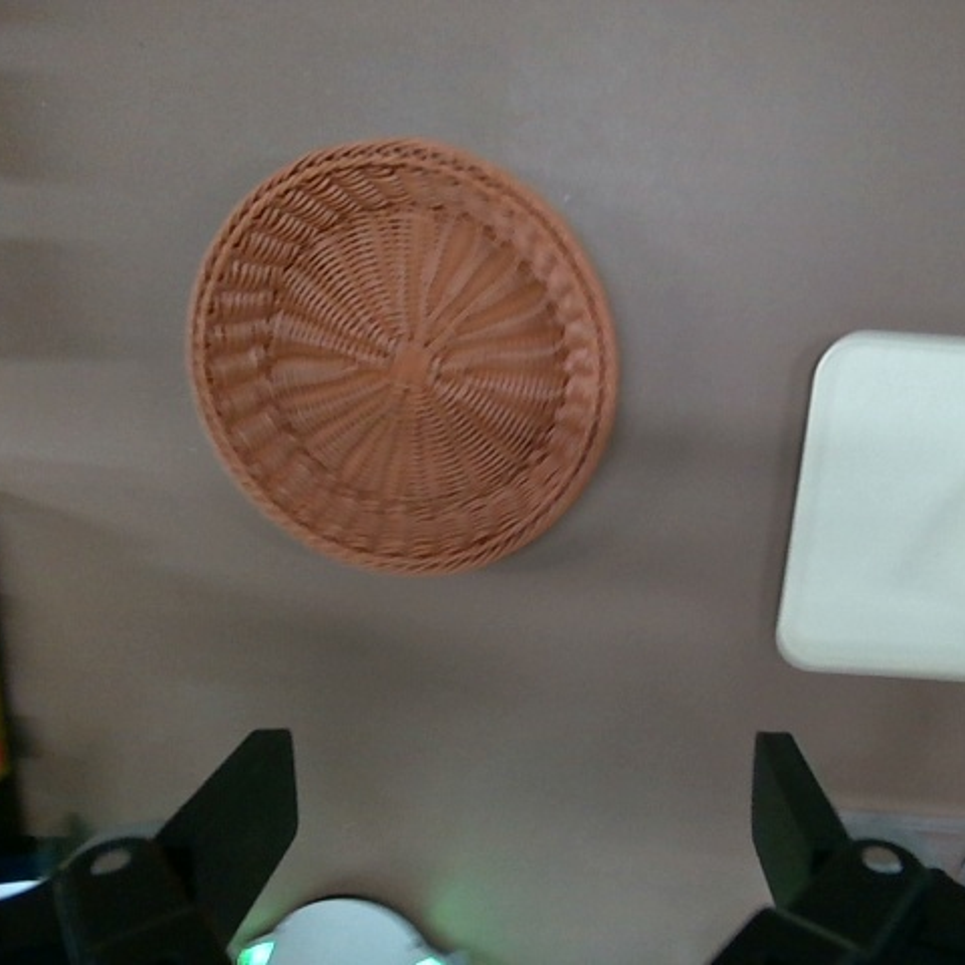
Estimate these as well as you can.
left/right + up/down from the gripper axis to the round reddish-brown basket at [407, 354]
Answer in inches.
left 4.6, up 3.3

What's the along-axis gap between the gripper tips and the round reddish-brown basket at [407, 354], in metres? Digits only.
0.418

